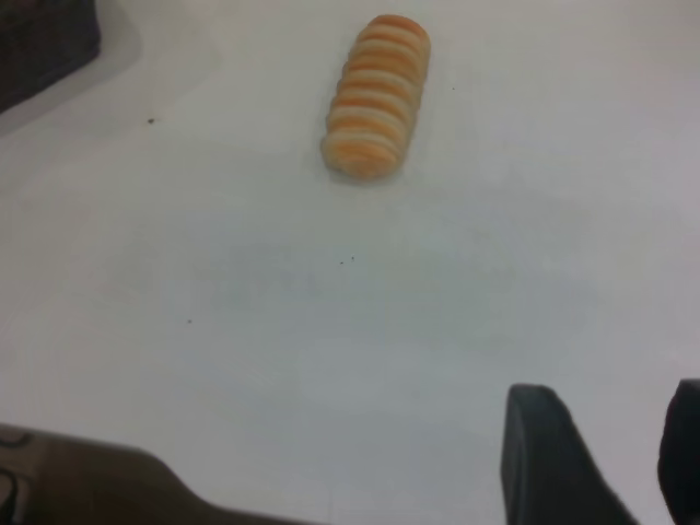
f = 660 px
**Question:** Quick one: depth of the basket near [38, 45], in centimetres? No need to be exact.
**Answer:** About 49 centimetres.

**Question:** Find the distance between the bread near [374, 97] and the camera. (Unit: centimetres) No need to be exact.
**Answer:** About 48 centimetres.

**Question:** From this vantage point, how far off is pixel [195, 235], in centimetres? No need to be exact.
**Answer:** About 48 centimetres.

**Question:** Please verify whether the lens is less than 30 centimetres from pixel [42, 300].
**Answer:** No.

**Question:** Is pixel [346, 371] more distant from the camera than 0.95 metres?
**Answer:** No.

